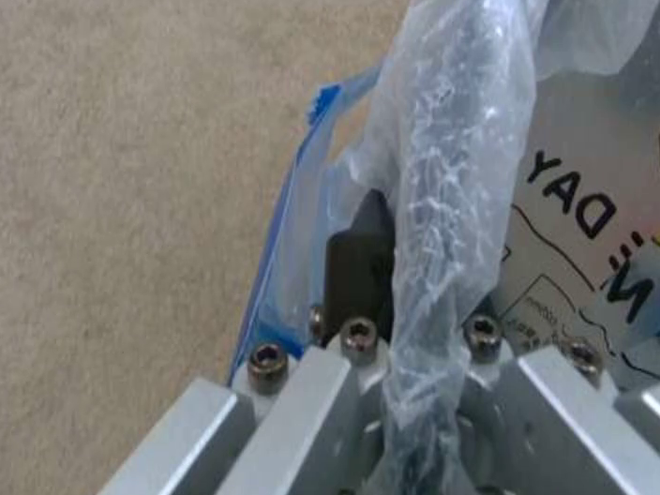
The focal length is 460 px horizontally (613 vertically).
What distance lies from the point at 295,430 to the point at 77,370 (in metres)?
0.388

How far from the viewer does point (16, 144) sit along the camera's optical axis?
0.442m

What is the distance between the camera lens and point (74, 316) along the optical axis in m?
0.410

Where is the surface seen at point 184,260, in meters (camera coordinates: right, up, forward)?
(-0.140, -0.009, 0.453)

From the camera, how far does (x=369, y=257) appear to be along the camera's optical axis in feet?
0.418

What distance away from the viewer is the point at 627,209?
8.16 inches

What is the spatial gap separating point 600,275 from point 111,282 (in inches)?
15.41

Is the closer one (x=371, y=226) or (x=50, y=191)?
(x=371, y=226)

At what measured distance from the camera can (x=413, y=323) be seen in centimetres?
9.5

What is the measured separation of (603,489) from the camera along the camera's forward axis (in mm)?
67

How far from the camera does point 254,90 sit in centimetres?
53.8

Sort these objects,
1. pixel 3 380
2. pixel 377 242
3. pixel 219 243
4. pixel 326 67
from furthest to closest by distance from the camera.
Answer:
1. pixel 326 67
2. pixel 219 243
3. pixel 3 380
4. pixel 377 242

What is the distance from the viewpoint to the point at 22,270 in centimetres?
40.9

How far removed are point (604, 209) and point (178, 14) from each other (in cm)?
50.1

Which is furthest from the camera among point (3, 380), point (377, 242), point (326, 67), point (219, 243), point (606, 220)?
point (326, 67)

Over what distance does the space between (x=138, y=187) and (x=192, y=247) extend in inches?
2.81

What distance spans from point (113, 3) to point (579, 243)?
1.742 ft

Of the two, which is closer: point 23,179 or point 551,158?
point 551,158

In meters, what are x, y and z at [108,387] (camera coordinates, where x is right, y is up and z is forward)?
(-0.188, -0.090, 0.402)

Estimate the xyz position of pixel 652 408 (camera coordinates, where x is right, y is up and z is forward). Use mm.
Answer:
(55, -21, 76)

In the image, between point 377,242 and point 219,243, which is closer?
point 377,242

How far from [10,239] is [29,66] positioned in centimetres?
14.9

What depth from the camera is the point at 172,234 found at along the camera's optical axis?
0.458m
